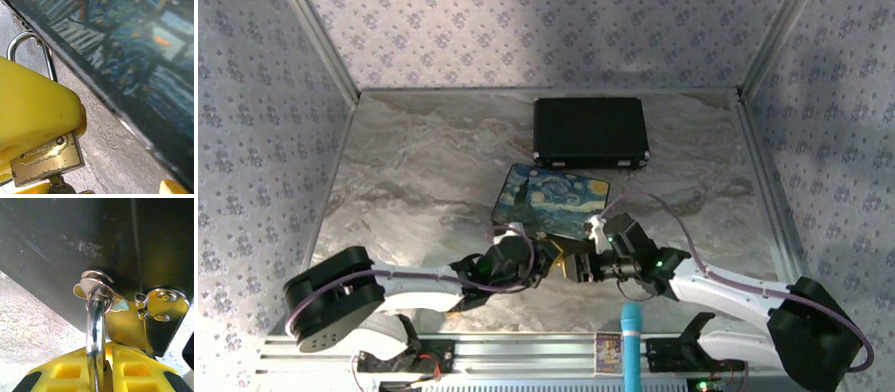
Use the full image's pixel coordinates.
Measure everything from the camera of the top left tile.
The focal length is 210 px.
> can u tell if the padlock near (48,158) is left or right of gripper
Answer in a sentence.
Aligning the TCP with the padlock near (48,158) requires a shift to the left.
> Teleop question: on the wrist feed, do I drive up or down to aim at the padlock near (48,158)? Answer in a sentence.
To point straight at the padlock near (48,158), the robot's hand shifts in its camera picture up.
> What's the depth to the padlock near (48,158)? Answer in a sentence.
The padlock near (48,158) has a depth from the camera of 84 mm.
